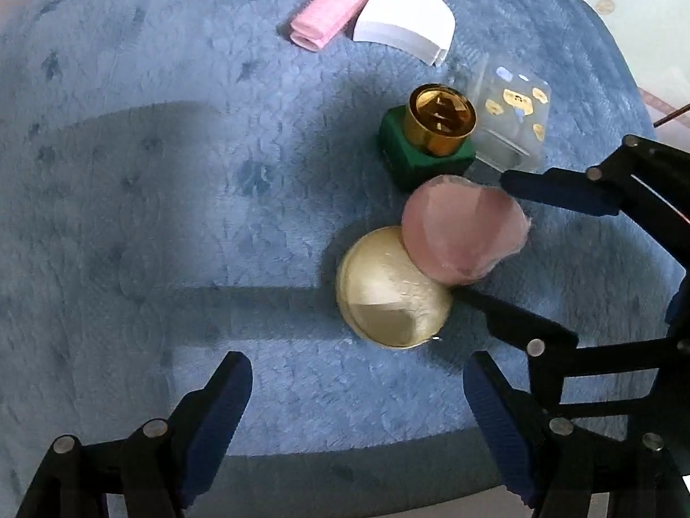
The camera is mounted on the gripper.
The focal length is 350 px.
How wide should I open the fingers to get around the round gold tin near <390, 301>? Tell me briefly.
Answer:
About 2.0 in.
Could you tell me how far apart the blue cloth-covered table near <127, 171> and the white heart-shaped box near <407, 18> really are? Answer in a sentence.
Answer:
I'd say 6.6 in.
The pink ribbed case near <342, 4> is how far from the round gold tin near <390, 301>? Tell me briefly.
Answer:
Approximately 6.2 in.
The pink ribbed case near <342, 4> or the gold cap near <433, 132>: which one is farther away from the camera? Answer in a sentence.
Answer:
I'd go with the pink ribbed case.
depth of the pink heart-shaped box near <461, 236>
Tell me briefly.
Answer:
Close to 5.3 in.
